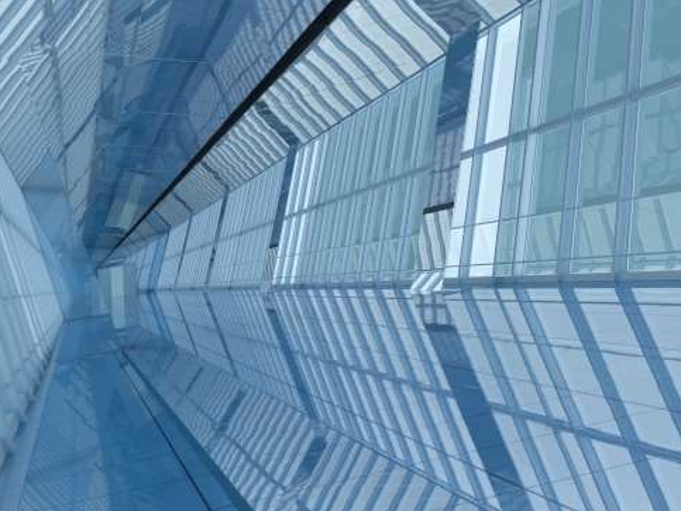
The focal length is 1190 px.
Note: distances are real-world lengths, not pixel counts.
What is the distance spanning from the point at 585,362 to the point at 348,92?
64.7ft

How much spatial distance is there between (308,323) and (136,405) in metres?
7.65

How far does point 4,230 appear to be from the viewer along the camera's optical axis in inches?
807

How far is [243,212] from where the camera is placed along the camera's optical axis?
58113 millimetres

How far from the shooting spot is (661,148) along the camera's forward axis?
36.9m

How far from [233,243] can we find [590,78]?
78.0ft

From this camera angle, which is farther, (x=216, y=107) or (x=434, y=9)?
(x=216, y=107)

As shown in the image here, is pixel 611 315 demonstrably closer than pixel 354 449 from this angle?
No

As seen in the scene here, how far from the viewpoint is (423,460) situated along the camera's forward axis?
579 centimetres

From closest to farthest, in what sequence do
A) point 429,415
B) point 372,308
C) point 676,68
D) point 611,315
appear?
point 429,415
point 611,315
point 372,308
point 676,68

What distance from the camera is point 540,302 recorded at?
1440 centimetres

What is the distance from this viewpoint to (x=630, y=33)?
16.2m

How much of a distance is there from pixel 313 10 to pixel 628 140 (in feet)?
15.4

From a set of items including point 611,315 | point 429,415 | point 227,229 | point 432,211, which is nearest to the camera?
point 429,415

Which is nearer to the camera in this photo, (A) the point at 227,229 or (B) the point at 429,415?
(B) the point at 429,415

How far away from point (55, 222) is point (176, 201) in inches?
1358

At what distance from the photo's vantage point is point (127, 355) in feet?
59.1

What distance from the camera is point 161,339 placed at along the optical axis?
20837 millimetres

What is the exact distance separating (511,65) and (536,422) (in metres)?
15.0

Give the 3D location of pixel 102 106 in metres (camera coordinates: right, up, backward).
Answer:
(-4.49, 2.70, -23.65)

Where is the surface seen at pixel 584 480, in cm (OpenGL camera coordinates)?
(88, -76, -478)

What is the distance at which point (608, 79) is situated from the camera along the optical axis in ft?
125

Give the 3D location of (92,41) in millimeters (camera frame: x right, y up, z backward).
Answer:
(-3475, 2837, -17174)
